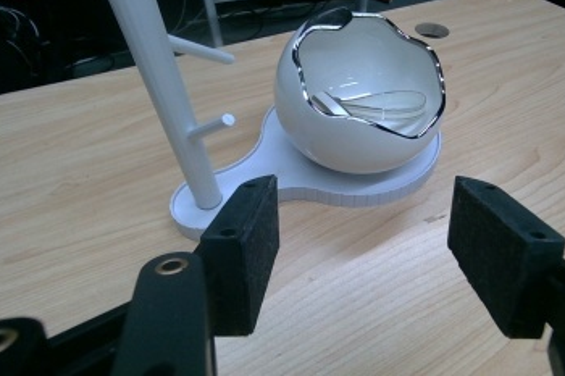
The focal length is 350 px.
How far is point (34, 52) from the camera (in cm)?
135.8
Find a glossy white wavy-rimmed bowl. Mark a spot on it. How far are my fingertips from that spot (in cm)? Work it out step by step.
Where the fingertips would meet: pixel (361, 205), depth ≈ 11.4 cm
Glossy white wavy-rimmed bowl: pixel (351, 57), depth ≈ 30.3 cm
Forward = object depth - fingertip depth = 30.3 - 11.4 = 18.9 cm
Right of the fingertips ≈ 0.8 cm
Down from the fingertips ≈ -11.6 cm
Straight-line distance = √(forward² + right² + down²) = √(18.9² + 0.8² + (-11.6)²) = 22.2 cm
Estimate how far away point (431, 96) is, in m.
0.284
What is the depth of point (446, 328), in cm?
22.5
